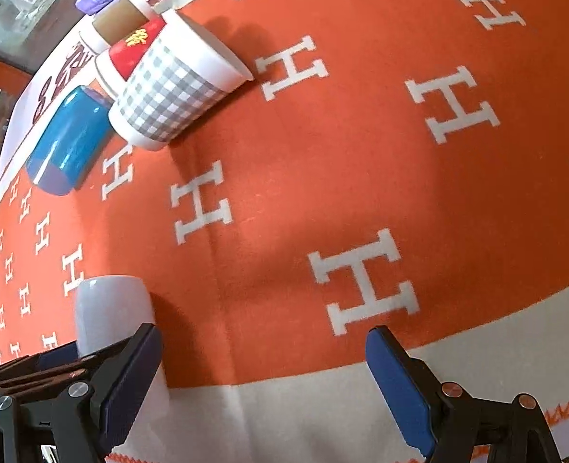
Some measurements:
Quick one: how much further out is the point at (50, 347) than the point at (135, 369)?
0.170 m.
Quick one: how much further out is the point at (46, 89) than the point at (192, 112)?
0.234 m.
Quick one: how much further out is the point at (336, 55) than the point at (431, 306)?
0.043 m.
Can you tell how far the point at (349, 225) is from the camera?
0.156 m.
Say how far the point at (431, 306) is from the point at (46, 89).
0.720 m.
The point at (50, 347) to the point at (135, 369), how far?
0.303 m.
